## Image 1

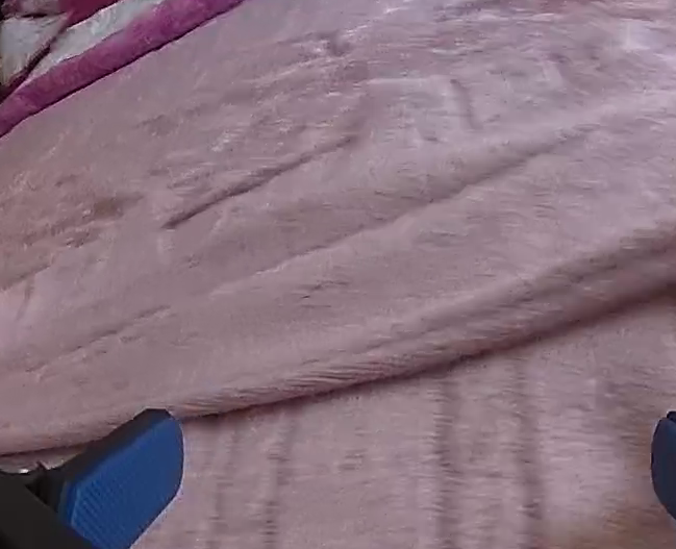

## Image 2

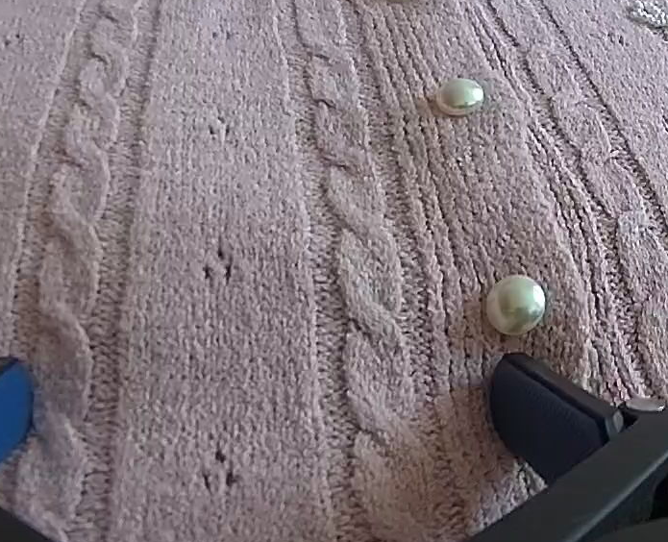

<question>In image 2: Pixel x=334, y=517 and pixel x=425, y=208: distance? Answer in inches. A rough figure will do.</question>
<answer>3 inches</answer>
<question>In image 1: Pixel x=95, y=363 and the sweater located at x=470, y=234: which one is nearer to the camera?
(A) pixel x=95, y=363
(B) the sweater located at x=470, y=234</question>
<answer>(B) the sweater located at x=470, y=234</answer>
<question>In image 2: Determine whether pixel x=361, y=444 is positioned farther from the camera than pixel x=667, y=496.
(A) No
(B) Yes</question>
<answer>(B) Yes</answer>
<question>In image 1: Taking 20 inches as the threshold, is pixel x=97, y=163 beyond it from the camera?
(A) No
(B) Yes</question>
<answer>(B) Yes</answer>
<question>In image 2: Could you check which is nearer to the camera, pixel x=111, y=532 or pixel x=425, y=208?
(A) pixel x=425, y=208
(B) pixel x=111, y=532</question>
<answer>(B) pixel x=111, y=532</answer>
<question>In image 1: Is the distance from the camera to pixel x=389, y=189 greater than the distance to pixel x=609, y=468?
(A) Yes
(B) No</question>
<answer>(A) Yes</answer>
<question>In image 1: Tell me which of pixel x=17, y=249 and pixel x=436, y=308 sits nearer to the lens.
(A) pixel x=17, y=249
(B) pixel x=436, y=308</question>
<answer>(B) pixel x=436, y=308</answer>
